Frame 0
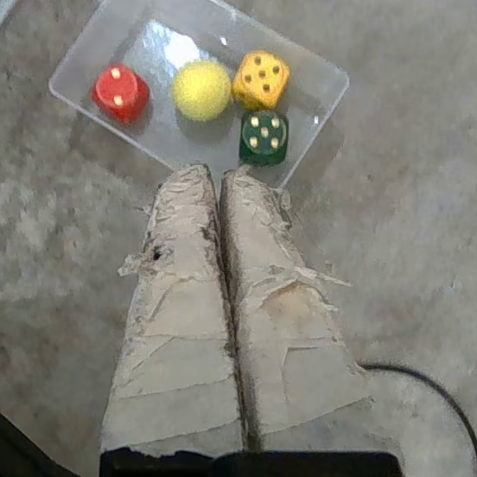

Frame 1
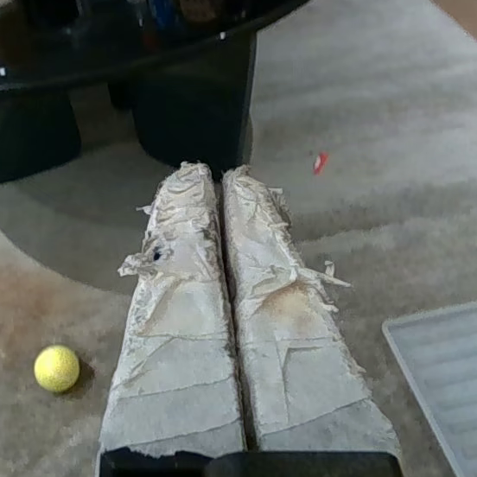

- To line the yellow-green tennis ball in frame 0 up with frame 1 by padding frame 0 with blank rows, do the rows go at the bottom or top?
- top
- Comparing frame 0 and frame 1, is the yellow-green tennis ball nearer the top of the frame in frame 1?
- no
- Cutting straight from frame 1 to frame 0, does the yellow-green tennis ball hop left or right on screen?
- right
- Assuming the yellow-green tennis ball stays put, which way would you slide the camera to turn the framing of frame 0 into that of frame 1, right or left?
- right
